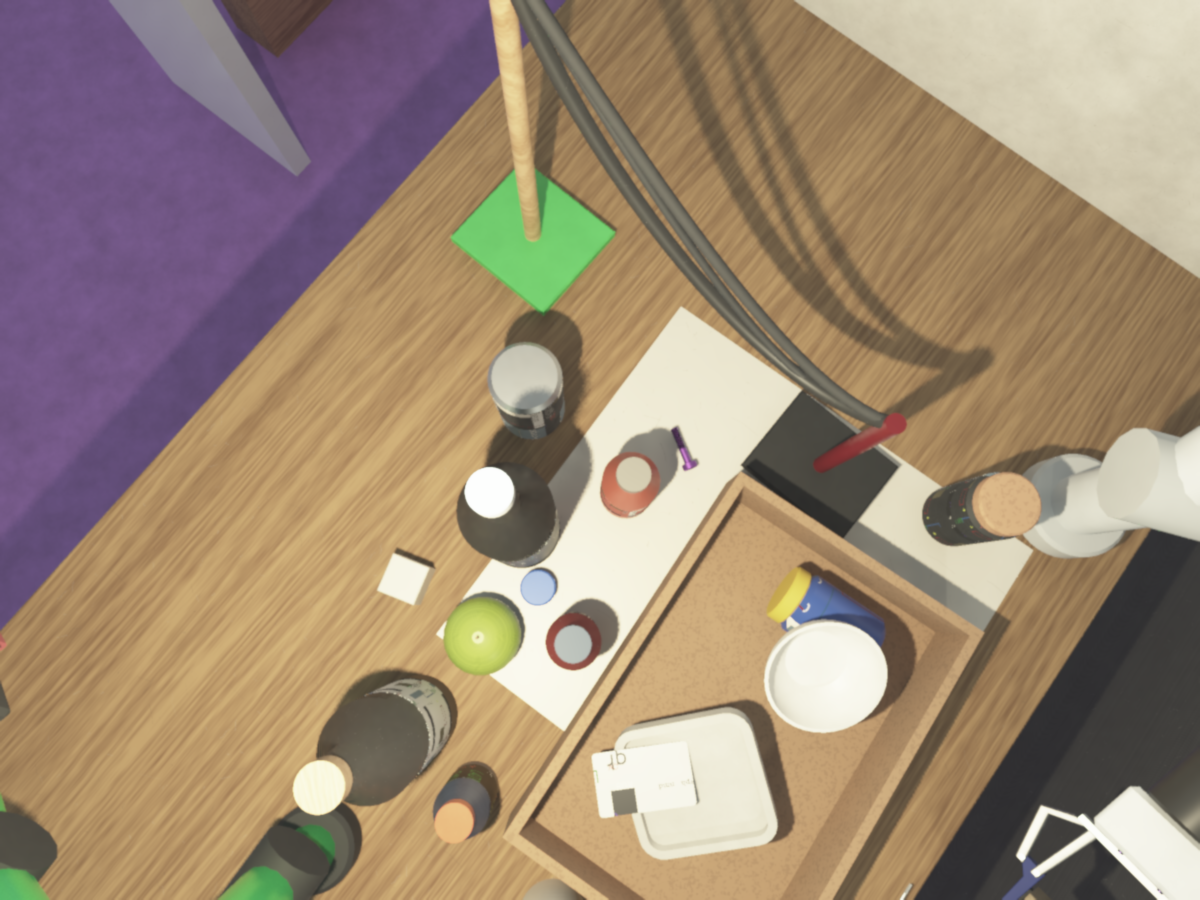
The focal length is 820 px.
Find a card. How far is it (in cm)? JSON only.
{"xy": [643, 779], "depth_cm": 72.3}
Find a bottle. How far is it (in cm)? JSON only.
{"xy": [378, 745], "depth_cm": 55.8}
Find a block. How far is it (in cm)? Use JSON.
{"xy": [406, 579], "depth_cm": 76.5}
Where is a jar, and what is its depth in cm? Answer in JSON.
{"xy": [982, 510], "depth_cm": 70.5}
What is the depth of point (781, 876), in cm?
75.9
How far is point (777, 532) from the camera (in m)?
0.82
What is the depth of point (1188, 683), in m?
0.96
